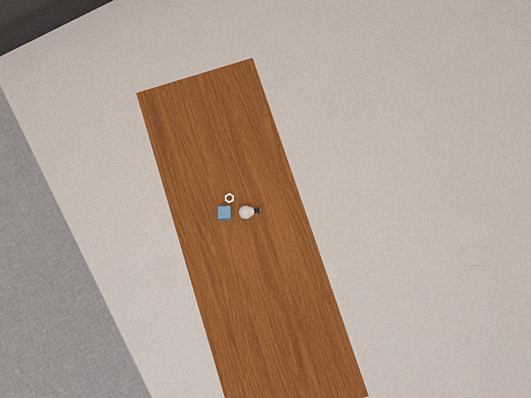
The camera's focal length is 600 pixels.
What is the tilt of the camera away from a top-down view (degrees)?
13°

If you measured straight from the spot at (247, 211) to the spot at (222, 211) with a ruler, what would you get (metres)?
0.043 m

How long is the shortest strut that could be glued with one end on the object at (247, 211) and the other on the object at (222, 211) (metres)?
0.014 m

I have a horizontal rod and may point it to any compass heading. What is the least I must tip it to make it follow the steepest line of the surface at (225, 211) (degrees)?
1°

